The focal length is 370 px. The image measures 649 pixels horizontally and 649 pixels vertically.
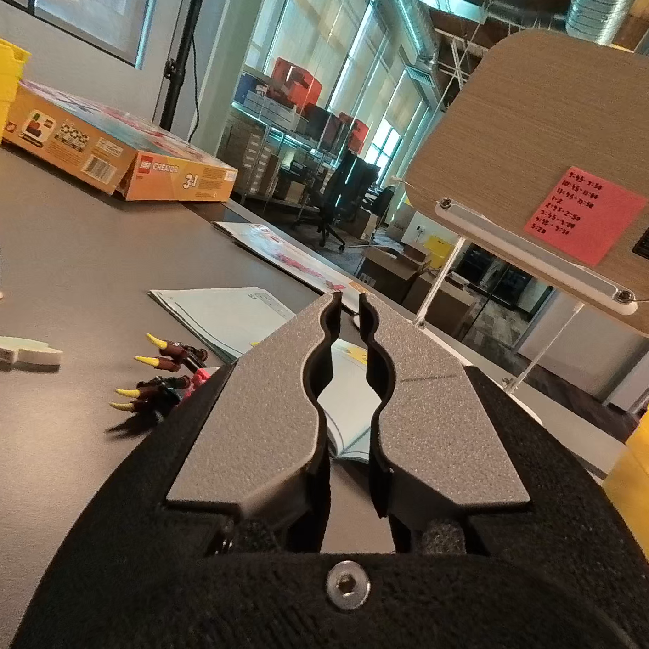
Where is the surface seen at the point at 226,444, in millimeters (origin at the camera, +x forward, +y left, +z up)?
(76, 19, -24)

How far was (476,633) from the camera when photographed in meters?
0.04

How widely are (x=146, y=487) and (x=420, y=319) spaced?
0.44 metres

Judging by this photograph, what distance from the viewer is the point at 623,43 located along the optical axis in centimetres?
324.7

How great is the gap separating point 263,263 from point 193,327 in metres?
0.22

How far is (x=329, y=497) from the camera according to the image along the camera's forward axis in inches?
7.86

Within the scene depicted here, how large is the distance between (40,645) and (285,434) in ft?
0.14

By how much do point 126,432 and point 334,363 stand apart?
0.507 feet

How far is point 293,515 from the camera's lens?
0.07m

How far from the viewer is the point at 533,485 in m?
0.06

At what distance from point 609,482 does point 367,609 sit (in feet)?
1.37

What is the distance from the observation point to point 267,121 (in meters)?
3.57

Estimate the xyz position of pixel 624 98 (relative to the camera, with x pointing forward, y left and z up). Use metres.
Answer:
(0.347, -0.298, 0.223)

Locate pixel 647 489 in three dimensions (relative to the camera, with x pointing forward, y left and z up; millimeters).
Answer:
(286, -269, -137)

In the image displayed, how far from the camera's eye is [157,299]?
11.80 inches

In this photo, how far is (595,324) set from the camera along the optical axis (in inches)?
133.44

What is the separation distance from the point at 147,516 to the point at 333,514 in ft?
0.49

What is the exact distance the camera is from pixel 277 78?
149.77 inches
